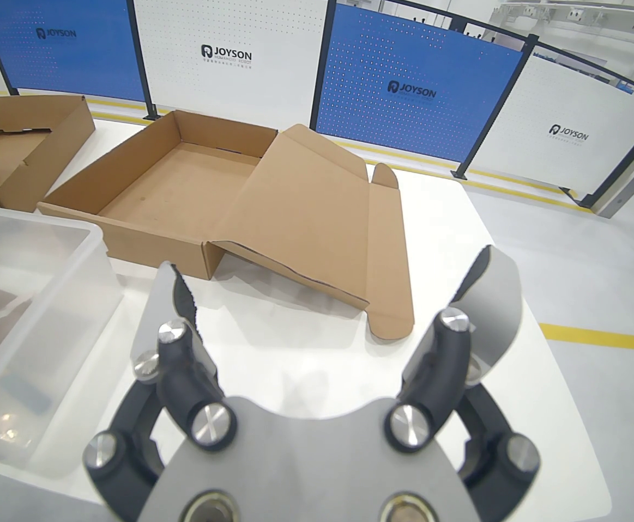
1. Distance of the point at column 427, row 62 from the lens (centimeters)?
184.9 centimeters
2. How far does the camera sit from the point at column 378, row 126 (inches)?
88.9 inches
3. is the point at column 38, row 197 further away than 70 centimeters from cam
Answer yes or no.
no
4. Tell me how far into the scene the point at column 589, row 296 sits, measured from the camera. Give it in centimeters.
158.6 centimeters
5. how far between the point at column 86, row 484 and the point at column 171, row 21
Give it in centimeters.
270.1 centimeters
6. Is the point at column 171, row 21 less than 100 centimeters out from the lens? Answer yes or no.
no
